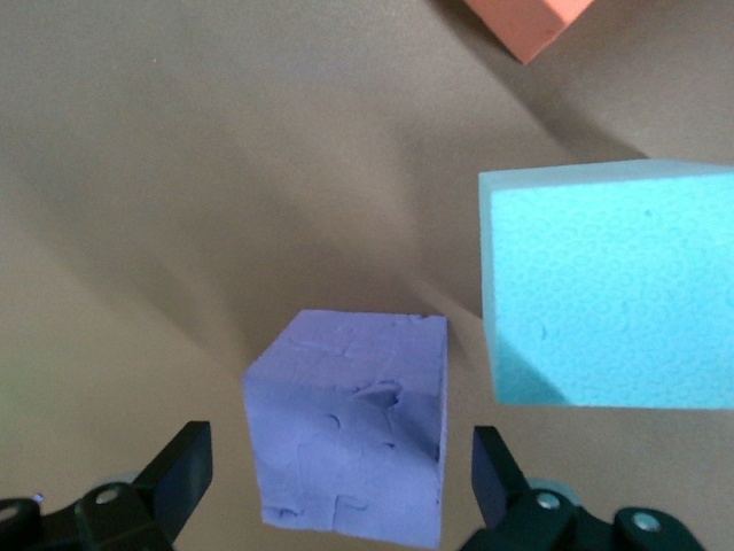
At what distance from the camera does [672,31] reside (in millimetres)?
139

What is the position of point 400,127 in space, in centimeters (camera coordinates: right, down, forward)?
(1.1, -5.6, 16.3)

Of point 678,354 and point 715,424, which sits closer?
point 678,354

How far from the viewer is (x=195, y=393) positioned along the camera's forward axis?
21.6cm

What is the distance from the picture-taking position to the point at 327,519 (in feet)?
0.485

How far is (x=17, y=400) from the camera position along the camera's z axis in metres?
0.240

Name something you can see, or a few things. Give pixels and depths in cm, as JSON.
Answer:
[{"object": "purple block", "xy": [356, 426], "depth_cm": 13.5}]

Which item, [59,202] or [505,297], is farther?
[59,202]

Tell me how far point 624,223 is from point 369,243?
0.096 m

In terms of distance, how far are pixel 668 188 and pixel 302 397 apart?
110 mm

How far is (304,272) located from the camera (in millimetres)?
186

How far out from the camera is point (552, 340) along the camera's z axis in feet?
0.366

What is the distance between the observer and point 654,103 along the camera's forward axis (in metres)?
0.146

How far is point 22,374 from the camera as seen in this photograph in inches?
9.21

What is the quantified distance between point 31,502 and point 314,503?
0.256 feet

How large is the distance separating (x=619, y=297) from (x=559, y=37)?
93 millimetres

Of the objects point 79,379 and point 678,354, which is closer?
point 678,354

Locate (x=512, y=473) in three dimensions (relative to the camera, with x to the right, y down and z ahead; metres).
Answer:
(0.038, 0.052, 0.119)
